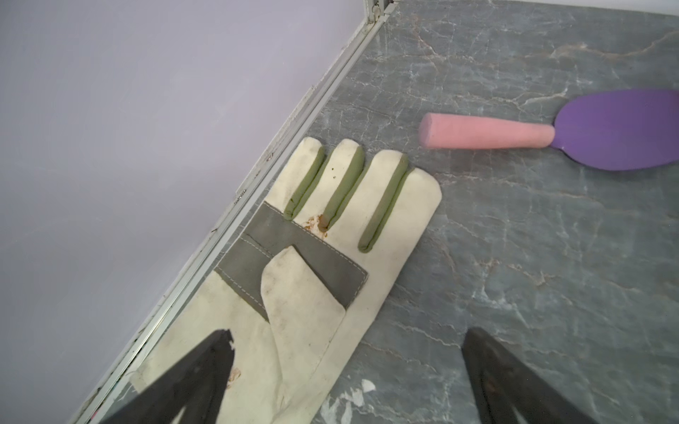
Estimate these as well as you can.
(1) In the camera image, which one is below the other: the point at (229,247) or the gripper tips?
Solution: In the camera image, the gripper tips are below the point at (229,247).
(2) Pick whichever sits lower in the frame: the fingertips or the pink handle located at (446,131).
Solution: The fingertips are lower in the frame.
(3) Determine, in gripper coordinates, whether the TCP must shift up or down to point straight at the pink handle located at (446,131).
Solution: Move up.
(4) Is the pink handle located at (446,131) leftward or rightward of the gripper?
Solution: The pink handle located at (446,131)? right.
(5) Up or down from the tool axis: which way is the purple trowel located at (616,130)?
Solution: Move the gripper up.
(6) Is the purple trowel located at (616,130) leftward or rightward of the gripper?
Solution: The purple trowel located at (616,130)? right.
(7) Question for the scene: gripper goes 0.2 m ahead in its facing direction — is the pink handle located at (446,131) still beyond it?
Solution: nope
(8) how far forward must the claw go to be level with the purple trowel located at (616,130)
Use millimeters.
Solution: That'd be 128 mm.
